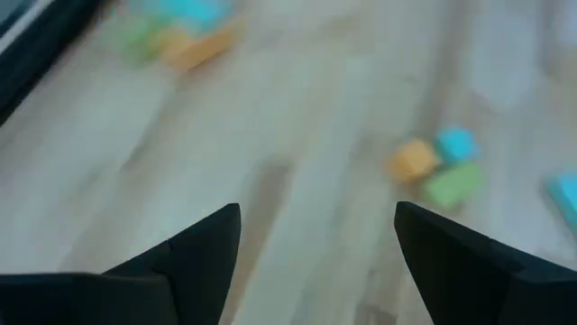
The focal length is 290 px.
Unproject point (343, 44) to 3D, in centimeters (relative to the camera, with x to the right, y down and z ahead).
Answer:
(5.7, -13.1, 31.7)

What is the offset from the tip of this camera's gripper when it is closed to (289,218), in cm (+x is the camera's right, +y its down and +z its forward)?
(-1.1, 2.6, 14.3)

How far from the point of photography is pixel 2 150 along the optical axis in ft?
0.726

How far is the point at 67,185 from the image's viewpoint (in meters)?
0.224

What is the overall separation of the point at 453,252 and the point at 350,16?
0.321 metres

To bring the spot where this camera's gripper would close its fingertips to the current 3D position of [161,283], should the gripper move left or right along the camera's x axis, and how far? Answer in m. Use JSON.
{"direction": "left", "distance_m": 0.035}

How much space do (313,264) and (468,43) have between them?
0.326 metres

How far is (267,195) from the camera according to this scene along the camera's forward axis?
0.254 metres

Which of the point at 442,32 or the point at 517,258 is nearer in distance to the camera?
the point at 517,258

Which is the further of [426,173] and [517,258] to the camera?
[426,173]

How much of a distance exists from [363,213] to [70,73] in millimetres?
285

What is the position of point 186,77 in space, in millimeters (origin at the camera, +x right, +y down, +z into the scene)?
(-97, -82, 269)

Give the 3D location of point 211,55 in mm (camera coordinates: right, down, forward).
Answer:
(-76, -105, 277)

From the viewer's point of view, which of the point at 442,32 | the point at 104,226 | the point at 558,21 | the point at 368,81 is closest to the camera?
the point at 104,226

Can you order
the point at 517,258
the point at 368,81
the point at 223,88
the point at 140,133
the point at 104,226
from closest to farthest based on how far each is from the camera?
1. the point at 517,258
2. the point at 104,226
3. the point at 140,133
4. the point at 223,88
5. the point at 368,81

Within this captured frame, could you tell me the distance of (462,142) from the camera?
0.905 ft

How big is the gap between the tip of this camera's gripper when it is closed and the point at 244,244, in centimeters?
14.6

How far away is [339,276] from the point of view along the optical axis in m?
0.248

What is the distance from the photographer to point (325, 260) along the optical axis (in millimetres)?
249

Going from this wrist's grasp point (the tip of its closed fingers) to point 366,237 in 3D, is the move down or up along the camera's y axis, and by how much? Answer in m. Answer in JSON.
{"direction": "down", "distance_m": 0.046}

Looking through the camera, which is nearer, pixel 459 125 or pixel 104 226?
pixel 104 226

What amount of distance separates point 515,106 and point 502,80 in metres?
0.035

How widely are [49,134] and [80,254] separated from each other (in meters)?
0.100

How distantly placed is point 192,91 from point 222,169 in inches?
3.08

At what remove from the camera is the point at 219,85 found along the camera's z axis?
0.274 m

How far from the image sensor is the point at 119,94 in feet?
0.826

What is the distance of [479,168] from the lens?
30.8 centimetres
